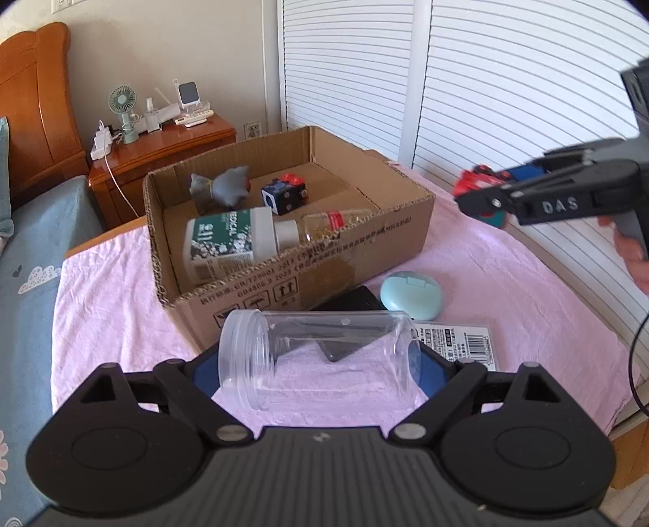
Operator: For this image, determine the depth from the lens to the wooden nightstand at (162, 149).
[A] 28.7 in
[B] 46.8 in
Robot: [A] 28.7 in
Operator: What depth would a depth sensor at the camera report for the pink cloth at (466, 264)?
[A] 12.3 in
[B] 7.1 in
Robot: [A] 12.3 in
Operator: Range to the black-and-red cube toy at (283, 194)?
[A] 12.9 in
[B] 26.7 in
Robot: [A] 12.9 in
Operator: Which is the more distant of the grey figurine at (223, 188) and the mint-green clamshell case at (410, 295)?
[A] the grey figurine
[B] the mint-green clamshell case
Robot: [A] the grey figurine
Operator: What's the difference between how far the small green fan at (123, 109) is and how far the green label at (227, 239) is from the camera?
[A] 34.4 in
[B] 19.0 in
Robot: [B] 19.0 in
